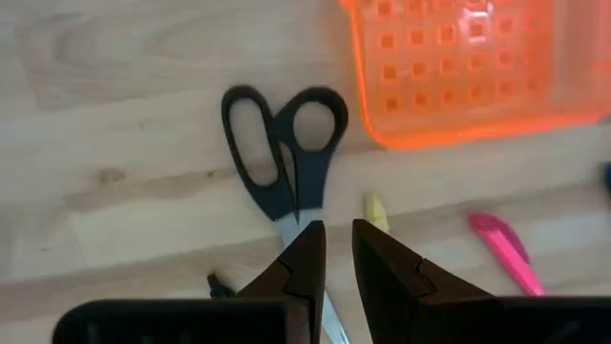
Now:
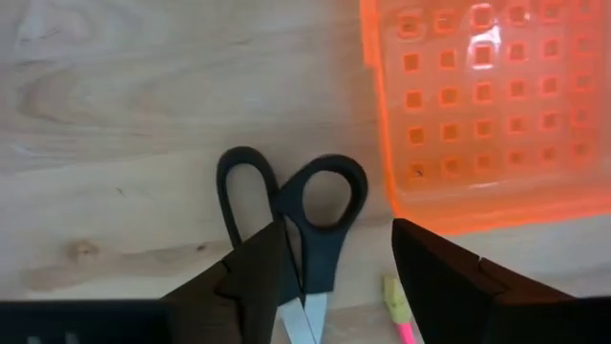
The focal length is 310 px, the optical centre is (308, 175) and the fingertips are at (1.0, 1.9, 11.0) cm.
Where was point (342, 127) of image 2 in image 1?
[324, 64]
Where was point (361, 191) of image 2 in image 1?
[343, 120]
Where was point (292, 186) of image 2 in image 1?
[284, 116]
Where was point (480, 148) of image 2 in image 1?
[445, 82]
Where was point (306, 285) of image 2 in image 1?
[299, 202]
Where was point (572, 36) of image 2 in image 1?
out of view
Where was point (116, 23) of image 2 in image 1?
out of view
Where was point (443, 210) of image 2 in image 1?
[413, 133]
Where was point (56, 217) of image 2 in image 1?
[88, 149]
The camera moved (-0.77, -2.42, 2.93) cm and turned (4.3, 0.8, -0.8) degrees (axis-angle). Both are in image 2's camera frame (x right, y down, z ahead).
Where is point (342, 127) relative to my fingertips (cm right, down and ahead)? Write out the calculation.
In image 1: (324, 64)
Lens distortion: small
Corrected for the turn = (324, 64) rotated by (-4.3, -0.8, 0.8) degrees = (321, 90)
Parallax in y = 90 - 127 = -37 px
Pixels from centre = 90 - 175 = -85 px
Depth = (focal length · move down - pixels from centre · move ahead) / parallax = (310 · (-2.42) - (-85) · 2.93) / (-37) = (-750.2 - (-249.05)) / (-37) = -501.15 / (-37) = 13.5 cm
Right of the camera = (x - centre x) · depth / focal length = (342 - 308) · 13.5 / 310 = 1.5 cm
Down from the camera = (y - centre y) · depth / focal length = (127 - 175) · 13.5 / 310 = -2.1 cm
From the fingertips = (right, down, depth) - fingertips = (1.5, -2.1, 13.5) - (1.0, 1.9, 11.0) = (0.5, -4.0, 2.5) cm
Between the fingers? no
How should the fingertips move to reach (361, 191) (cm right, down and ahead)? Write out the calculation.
In image 1: (343, 120)
Lens distortion: small
Corrected for the turn = (343, 120) rotated by (-4.3, -0.8, 0.8) degrees = (339, 144)
Parallax in y = 144 - 191 = -47 px
Pixels from centre = 144 - 175 = -31 px
Depth = (focal length · move down - pixels from centre · move ahead) / parallax = (310 · (-2.42) - (-31) · 2.93) / (-47) = (-750.2 - (-90.83)) / (-47) = -659.37 / (-47) = 14.0 cm
Right of the camera = (x - centre x) · depth / focal length = (361 - 308) · 14.0 / 310 = 2.4 cm
Down from the camera = (y - centre y) · depth / focal length = (191 - 175) · 14.0 / 310 = 0.7 cm
From the fingertips = (right, down, depth) - fingertips = (2.4, 0.7, 14.0) - (1.0, 1.9, 11.0) = (1.4, -1.2, 3.0) cm
Between the fingers? no
